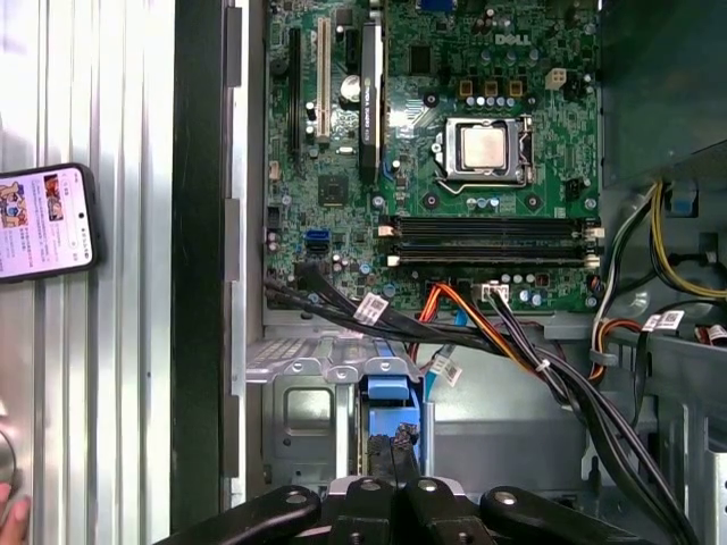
Q1. In standard image pixel coordinates, would the check x(the phone) < x(the processor socket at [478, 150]) pass?
A1. yes

Q2. After mirroring the image horizontally, which of the two has the larger x coordinate, the phone or the processor socket?
A2. the phone

Q3. Which of the processor socket or the phone leaves more empty space between itself and the top of the image?
A3. the phone

Q4. If your eyes travel up the frame, which of the phone or the processor socket is the final one they meet?
A4. the processor socket

